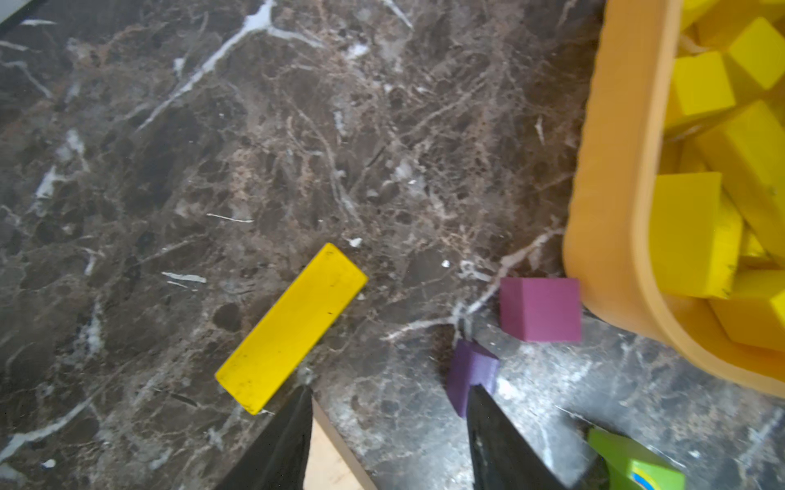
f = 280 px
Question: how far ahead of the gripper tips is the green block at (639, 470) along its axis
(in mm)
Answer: Approximately 10 mm

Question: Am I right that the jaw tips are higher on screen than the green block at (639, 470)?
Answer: Yes

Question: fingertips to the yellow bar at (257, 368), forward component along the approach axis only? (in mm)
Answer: Approximately 40 mm

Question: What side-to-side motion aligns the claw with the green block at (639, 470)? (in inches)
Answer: 4.8 in to the right

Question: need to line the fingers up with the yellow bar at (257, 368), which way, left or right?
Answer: Left

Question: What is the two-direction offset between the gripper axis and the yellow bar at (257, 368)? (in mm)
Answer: 70 mm to the left; 33 mm down

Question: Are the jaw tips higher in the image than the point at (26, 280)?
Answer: No

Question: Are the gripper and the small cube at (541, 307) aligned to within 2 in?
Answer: No

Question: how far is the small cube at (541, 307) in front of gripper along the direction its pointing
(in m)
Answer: Approximately 0.048 m

